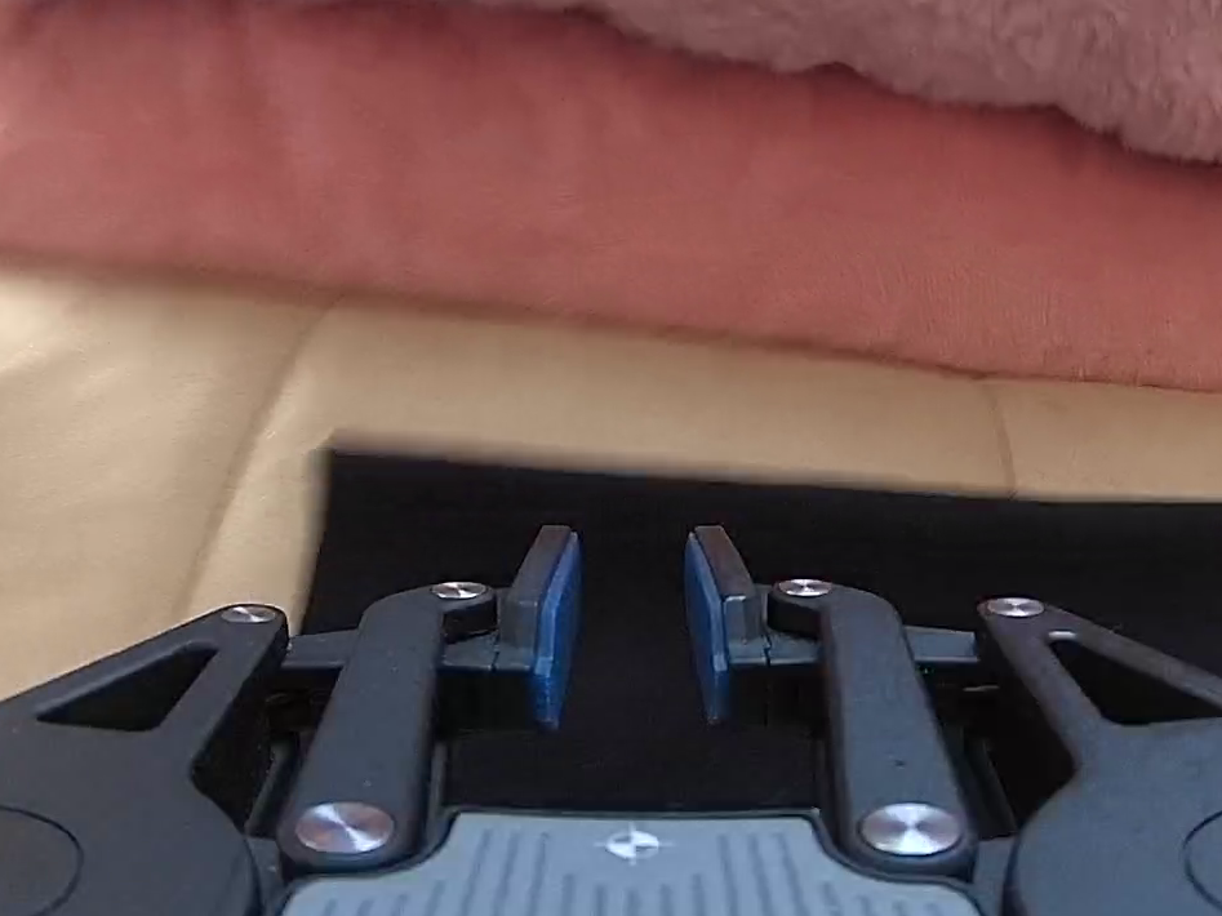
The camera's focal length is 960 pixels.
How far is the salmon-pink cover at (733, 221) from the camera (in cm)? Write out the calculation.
Real size ≈ 8.2 cm
Edges: (724, 335), (746, 70)
Apparent size = √((746 − 724)² + (335 − 70)²) = 266 px
Distance from the camera = focal length × real size / apparent size = 960 × 8.2 / 266 = 29.6 cm
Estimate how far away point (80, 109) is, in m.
0.287
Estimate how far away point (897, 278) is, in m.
0.272
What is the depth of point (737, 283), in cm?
27.1
